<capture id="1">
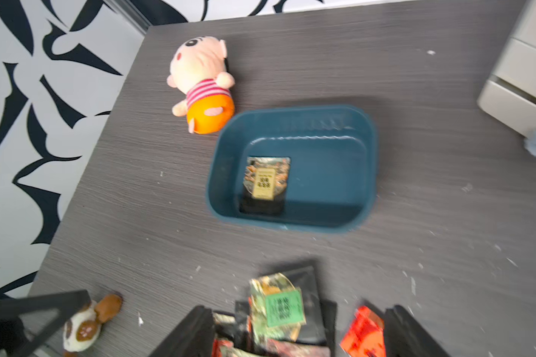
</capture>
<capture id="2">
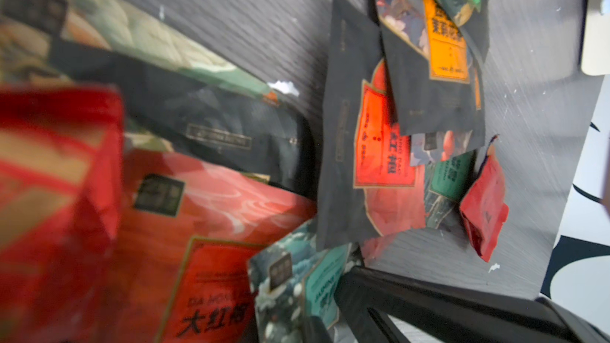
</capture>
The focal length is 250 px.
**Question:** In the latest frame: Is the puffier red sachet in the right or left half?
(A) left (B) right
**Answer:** (B) right

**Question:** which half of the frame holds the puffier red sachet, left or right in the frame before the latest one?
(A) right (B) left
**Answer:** (A) right

